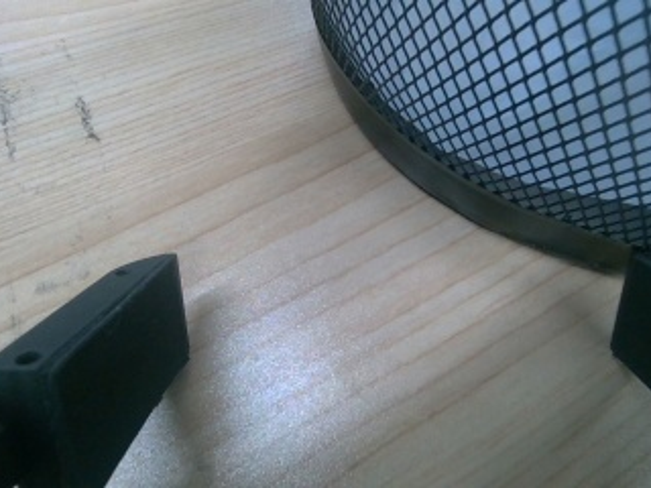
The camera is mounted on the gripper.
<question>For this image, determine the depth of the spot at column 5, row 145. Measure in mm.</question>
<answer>163 mm.</answer>
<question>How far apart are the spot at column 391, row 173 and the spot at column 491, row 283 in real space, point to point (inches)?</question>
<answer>2.1 in.</answer>
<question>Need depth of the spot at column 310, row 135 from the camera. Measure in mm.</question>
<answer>166 mm.</answer>
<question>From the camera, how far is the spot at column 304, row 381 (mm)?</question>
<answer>129 mm.</answer>
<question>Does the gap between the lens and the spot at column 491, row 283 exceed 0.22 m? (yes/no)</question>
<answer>No.</answer>
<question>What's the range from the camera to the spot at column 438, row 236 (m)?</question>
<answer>0.148 m.</answer>
